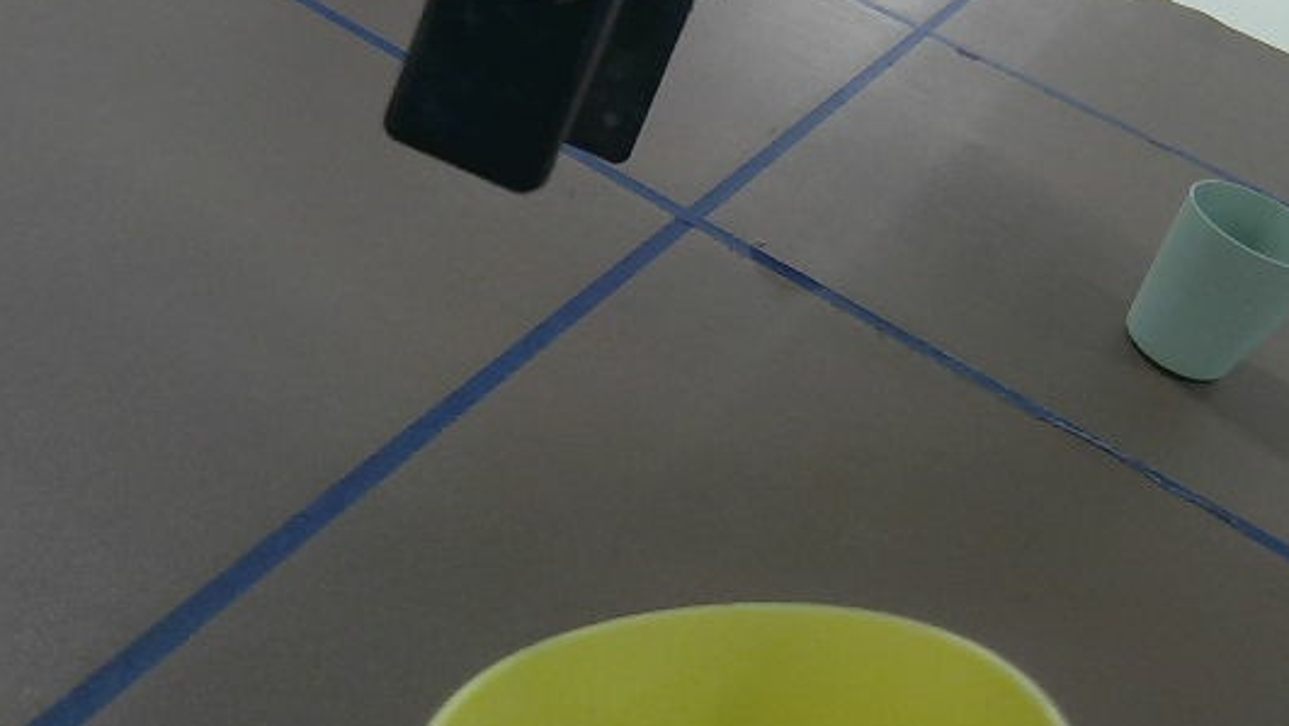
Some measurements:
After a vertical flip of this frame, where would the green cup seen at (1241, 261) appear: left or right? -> right
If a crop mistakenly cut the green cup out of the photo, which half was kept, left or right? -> left
